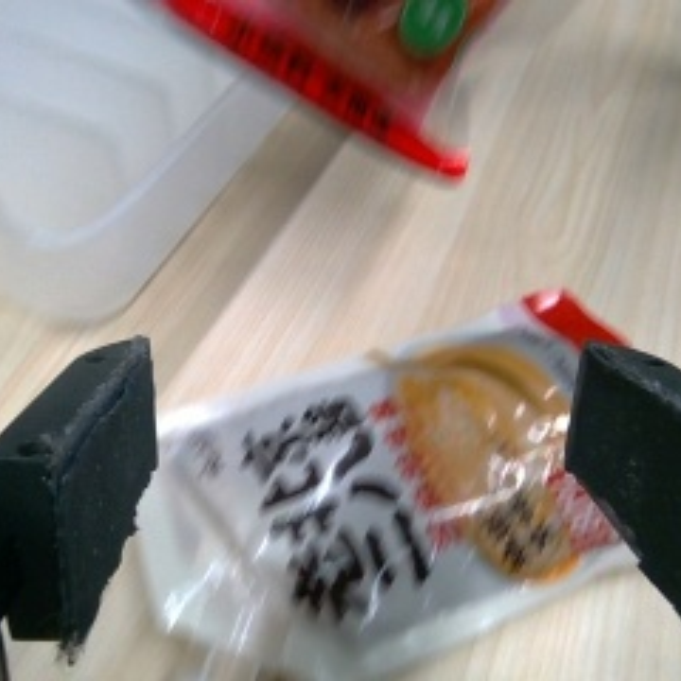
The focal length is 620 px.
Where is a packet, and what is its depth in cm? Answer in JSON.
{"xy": [370, 517], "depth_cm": 15.9}
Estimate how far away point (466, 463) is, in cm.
16.9
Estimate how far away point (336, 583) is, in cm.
15.3
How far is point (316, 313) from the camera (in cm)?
21.9
